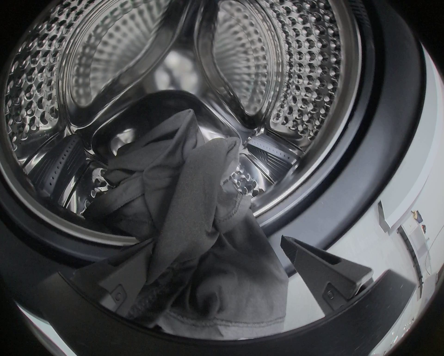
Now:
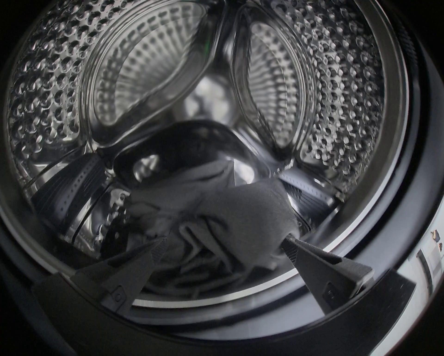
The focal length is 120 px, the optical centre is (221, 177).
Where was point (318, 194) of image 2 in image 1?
[281, 155]
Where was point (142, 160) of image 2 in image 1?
[118, 136]
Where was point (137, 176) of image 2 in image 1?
[114, 152]
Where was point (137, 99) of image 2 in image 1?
[110, 78]
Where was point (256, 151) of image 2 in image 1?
[227, 121]
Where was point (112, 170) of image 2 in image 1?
[91, 150]
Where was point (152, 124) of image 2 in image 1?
[125, 99]
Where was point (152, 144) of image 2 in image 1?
[126, 119]
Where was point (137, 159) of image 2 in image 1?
[113, 135]
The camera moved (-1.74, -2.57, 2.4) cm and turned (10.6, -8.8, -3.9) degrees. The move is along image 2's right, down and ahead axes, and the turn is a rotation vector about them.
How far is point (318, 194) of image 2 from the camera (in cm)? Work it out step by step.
Match in image 1: (281, 155)
Lens distortion: too large to triangulate
Depth by eye ≈ 17.4 cm
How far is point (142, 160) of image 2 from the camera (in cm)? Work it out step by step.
Match in image 1: (118, 136)
Lens distortion: too large to triangulate
Depth by eye ≈ 21.6 cm
